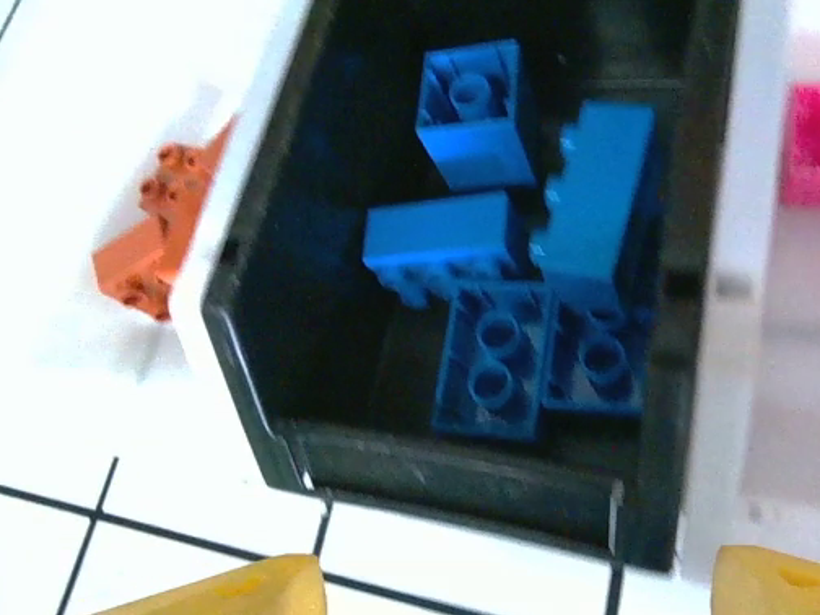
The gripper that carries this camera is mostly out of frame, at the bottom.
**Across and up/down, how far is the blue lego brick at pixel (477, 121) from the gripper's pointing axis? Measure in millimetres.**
Go 10 millimetres left and 46 millimetres up.

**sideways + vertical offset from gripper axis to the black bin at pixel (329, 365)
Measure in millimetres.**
It's 55 millimetres left and 21 millimetres down in the gripper's frame.

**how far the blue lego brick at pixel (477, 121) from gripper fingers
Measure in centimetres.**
roughly 15 centimetres

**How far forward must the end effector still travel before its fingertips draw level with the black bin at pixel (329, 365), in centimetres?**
Close to 11 centimetres.

